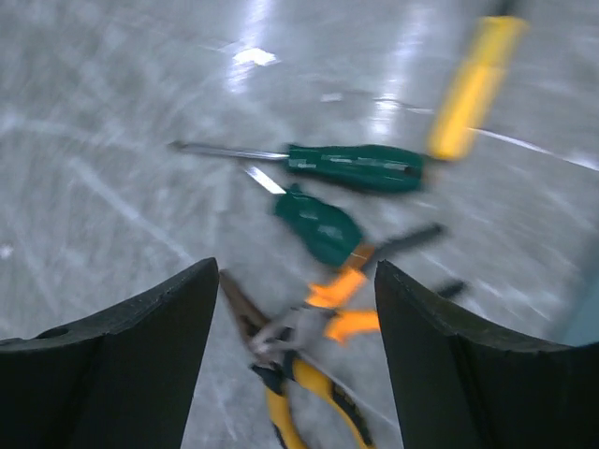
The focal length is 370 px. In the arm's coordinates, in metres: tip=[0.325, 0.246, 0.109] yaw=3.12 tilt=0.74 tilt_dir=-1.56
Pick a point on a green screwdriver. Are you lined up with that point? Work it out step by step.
Green screwdriver: at (318, 226)
Where the gripper would land, going straight down: (301, 239)
Gap right in the picture ≈ 0.010 m
Gap up in the picture ≈ 0.007 m
Picture right, in the arm's axes = (cos(yaw), sin(yaw)) = (cos(3.12), sin(3.12)) = (-1.000, 0.022)
Picture up, in the arm's axes = (-sin(yaw), cos(yaw)) = (-0.022, -1.000)
Move = gap right * picture right + gap up * picture up = 0.010 * (-1.000, 0.022) + 0.007 * (-0.022, -1.000) = (-0.010, -0.007) m
Target = tip + move = (0.325, 0.246) + (-0.010, -0.007) = (0.315, 0.239) m
Distance to move = sqrt((-0.010)^2 + (-0.007)^2) = 0.012 m
Lined up (within 0.02 m)? 0.012 < 0.02, so yes
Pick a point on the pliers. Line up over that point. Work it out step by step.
Pliers: at (323, 323)
Where the gripper would land, going straight down: (301, 239)
Gap right in the picture ≈ 0.013 m
Gap up in the picture ≈ -0.056 m
Picture right, in the arm's axes = (cos(yaw), sin(yaw)) = (cos(3.12), sin(3.12)) = (-1.000, 0.022)
Picture up, in the arm's axes = (-sin(yaw), cos(yaw)) = (-0.022, -1.000)
Move = gap right * picture right + gap up * picture up = 0.013 * (-1.000, 0.022) + (-0.056) * (-0.022, -1.000) = (-0.012, 0.056) m
Target = tip + move = (0.325, 0.246) + (-0.012, 0.056) = (0.313, 0.302) m
Distance to move = sqrt((-0.012)^2 + 0.056^2) = 0.057 m
Already lined up (within 0.02 m)? 0.057 >= 0.02, so no
